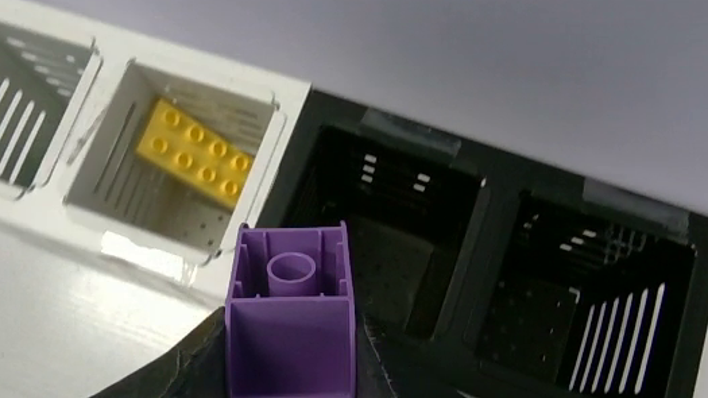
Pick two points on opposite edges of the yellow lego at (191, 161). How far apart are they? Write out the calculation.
Actual size ≈ 3.3 cm
Endpoints: (181, 180), (210, 130)
Size in pixels = √((210 - 181)² + (180 - 130)²) = 58 px
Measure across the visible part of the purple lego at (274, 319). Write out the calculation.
Actual size ≈ 3.1 cm
Endpoints: (225, 320), (353, 318)
Size in pixels = √((353 - 225)² + (320 - 318)²) = 128 px
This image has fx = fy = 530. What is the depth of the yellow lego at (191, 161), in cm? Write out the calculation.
Distance = focal length × actual size / size in pixels = 530 × 3.3 / 58 = 30.2 cm
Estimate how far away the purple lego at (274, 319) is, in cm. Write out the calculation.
Distance = focal length × actual size / size in pixels = 530 × 3.1 / 128 = 12.8 cm
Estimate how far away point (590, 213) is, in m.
0.225
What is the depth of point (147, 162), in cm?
29.7
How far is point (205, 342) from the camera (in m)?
0.118
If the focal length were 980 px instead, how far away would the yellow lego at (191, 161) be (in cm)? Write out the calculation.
Distance = focal length × actual size / size in pixels = 980 × 3.3 / 58 = 55.8 cm
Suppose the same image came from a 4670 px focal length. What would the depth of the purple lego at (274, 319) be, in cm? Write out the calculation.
Distance = focal length × actual size / size in pixels = 4670 × 3.1 / 128 = 113.1 cm
